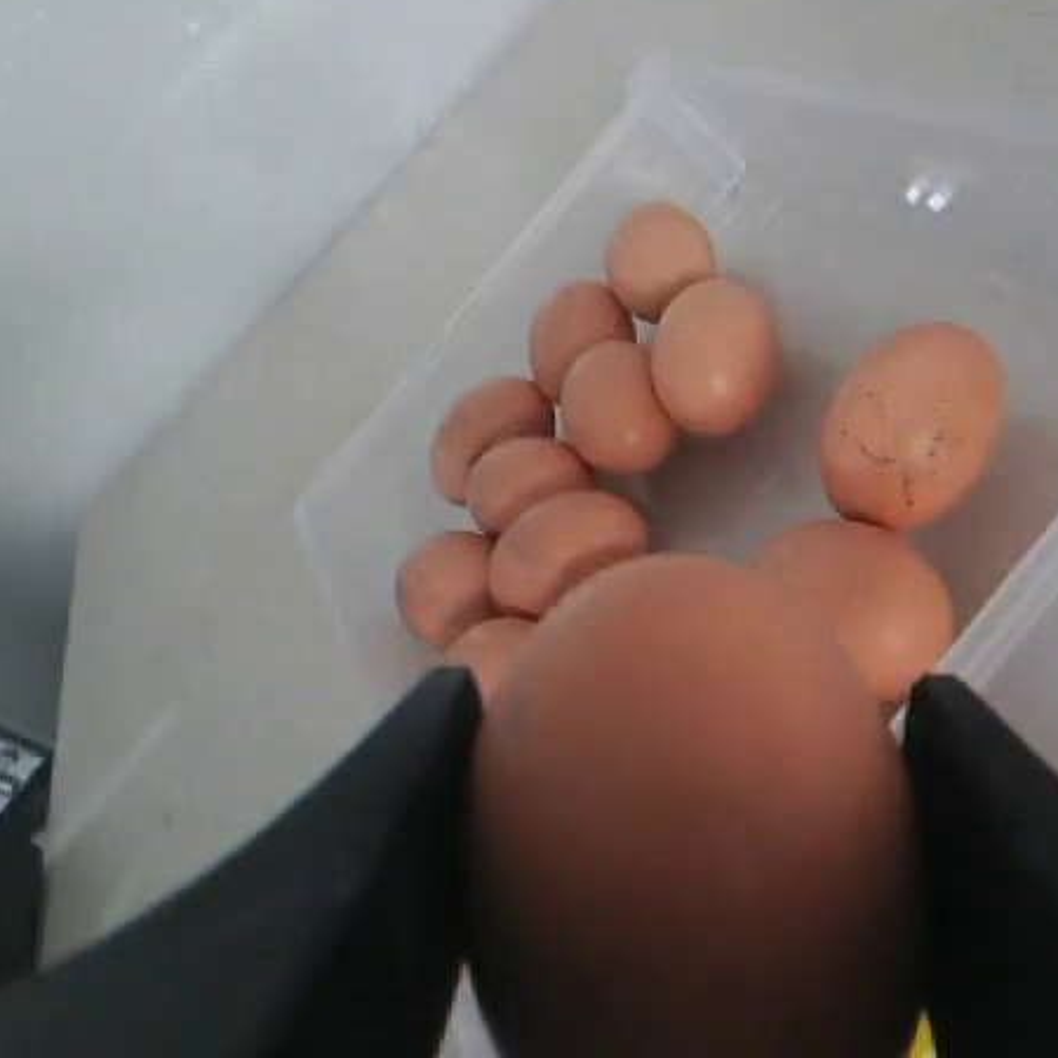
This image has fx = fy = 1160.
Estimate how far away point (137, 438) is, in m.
0.907
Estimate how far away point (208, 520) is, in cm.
70.7
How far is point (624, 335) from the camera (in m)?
0.440
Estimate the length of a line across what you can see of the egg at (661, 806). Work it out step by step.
Real span ≈ 3.8 cm
Edge pixels: (471, 806), (911, 806)
Span in the image = 911 − 471 = 440 px
